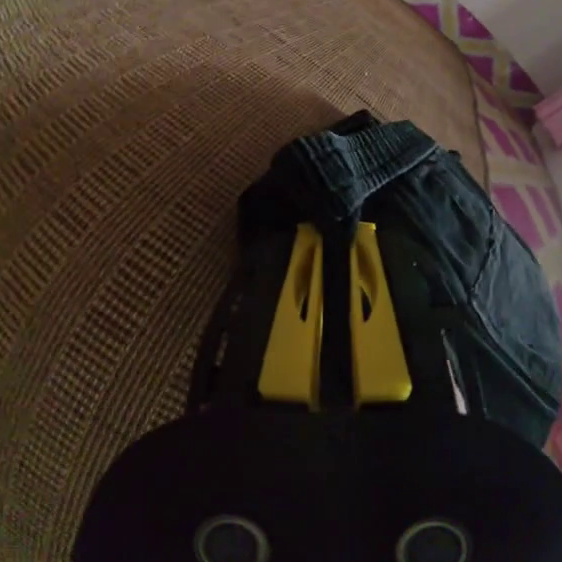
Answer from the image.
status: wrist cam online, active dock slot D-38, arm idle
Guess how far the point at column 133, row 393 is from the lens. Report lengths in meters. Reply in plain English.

The point at column 133, row 393 sits about 0.198 meters away.

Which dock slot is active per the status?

D-38

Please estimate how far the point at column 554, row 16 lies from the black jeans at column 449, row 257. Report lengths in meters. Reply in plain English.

The distance is about 1.966 meters.

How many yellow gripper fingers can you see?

Two

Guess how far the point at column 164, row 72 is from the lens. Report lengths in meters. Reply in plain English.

That's 0.268 meters.

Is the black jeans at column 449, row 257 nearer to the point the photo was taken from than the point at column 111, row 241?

no

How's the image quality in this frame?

Dim and a bit soft

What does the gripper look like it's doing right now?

It seems to be gripping or about to grip a dark garment by its gathered waistband.

